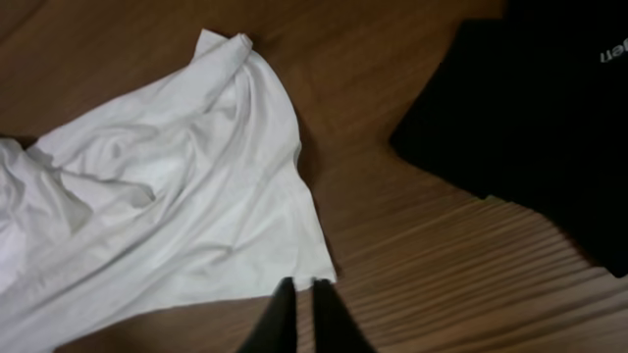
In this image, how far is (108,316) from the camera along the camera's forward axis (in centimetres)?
43.9

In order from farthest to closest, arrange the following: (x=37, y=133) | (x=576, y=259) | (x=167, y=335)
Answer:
(x=37, y=133) → (x=167, y=335) → (x=576, y=259)

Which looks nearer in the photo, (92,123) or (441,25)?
(441,25)

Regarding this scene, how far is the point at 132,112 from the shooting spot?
1.375 feet

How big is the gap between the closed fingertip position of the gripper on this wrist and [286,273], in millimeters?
286

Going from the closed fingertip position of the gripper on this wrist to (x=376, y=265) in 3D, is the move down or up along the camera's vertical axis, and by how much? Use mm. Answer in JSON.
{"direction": "down", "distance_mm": 62}

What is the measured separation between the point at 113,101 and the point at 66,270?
0.836 feet

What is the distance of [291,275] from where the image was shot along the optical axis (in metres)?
0.367

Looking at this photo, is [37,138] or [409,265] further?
[37,138]

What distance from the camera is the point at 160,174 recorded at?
410mm

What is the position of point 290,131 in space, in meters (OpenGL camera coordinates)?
(-0.023, 0.050, -0.363)

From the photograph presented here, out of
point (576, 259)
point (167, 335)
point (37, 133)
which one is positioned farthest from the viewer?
point (37, 133)

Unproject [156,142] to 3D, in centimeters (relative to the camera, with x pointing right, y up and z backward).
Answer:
(-20.0, 4.3, -41.1)

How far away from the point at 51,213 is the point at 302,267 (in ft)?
1.268

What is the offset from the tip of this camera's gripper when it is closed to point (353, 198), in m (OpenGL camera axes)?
(0.046, 0.010, -0.252)

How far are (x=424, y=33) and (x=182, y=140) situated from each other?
0.306 metres

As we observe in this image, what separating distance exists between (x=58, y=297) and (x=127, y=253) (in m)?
0.146

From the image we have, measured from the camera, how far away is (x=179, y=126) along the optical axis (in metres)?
0.401

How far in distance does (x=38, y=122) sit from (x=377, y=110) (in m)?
0.487

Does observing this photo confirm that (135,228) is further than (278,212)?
Yes

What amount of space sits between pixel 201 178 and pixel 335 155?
17.0 centimetres

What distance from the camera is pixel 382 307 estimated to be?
34.1cm

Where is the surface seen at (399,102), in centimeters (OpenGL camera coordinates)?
(9.2, 7.6, -33.2)

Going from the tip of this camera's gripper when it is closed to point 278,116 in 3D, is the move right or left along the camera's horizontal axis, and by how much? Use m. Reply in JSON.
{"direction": "left", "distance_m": 0.038}

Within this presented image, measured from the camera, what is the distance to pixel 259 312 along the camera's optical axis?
380 mm

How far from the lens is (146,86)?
413mm

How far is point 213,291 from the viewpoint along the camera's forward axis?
0.394 meters
